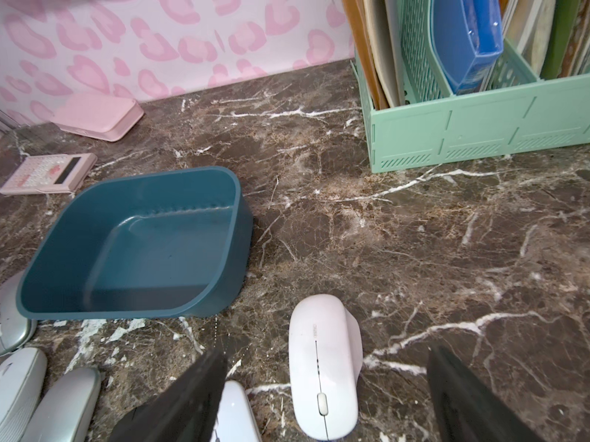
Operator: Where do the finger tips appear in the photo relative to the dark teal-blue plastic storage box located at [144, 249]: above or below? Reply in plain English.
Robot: The finger tips appear below the dark teal-blue plastic storage box located at [144, 249] in the photo.
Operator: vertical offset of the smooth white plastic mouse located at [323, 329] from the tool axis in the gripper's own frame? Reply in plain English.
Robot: For the arm to point straight at the smooth white plastic mouse located at [323, 329], its up/down shift in the gripper's frame is 9.4 cm down.
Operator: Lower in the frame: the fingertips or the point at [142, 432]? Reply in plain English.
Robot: The point at [142, 432] is lower in the frame.
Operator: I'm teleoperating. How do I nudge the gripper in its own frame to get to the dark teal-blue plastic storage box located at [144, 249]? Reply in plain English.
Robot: Move 24.9 cm to the left, 9.7 cm down and 22.7 cm forward.
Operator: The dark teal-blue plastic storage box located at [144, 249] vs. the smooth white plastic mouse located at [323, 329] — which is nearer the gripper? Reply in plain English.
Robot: It would be the smooth white plastic mouse.
